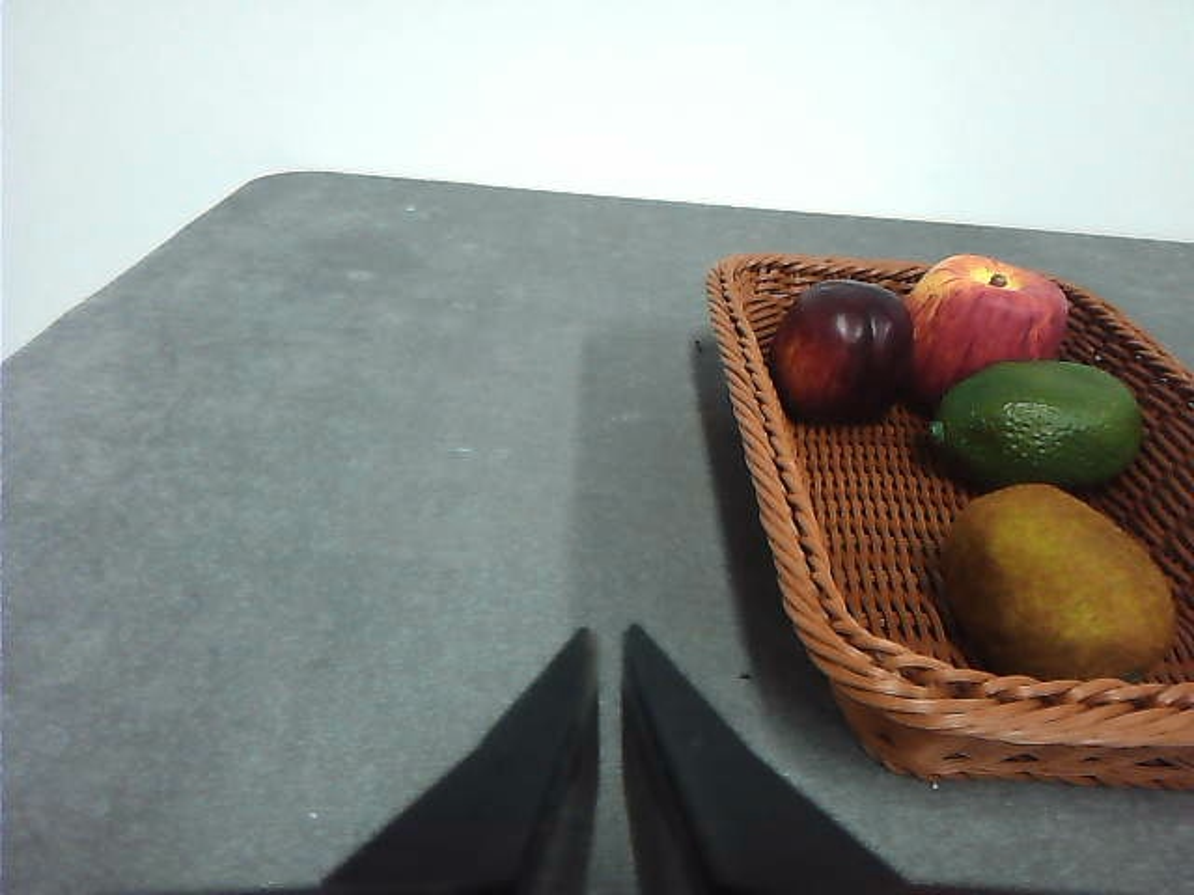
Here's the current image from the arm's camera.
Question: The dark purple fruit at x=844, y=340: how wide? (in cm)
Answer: Just about 6.0 cm.

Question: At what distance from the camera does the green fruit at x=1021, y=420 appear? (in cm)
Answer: I'd say 33.0 cm.

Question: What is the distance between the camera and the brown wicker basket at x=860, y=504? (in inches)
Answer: 13.6 in or so.

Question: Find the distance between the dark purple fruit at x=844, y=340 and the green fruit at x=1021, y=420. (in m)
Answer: Around 0.077 m.

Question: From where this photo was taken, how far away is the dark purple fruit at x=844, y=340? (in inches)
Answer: About 14.4 in from the camera.

